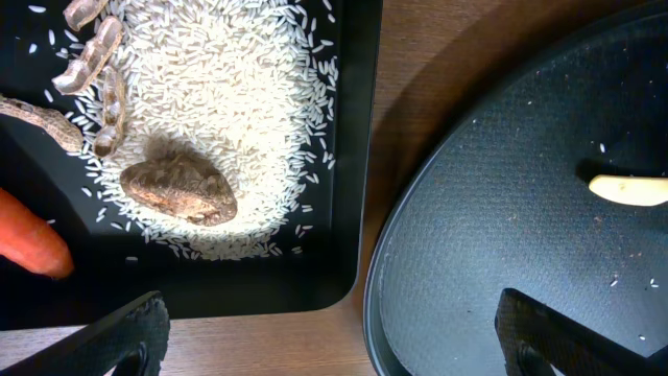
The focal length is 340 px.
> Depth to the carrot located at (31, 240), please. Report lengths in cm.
17.5 centimetres.
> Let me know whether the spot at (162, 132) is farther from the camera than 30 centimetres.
Nope.
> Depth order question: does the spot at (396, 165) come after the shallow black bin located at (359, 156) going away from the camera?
Yep.
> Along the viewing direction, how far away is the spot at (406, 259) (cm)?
23.4 centimetres.
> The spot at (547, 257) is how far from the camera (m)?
0.252 metres.
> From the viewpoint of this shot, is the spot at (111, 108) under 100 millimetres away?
Nope.
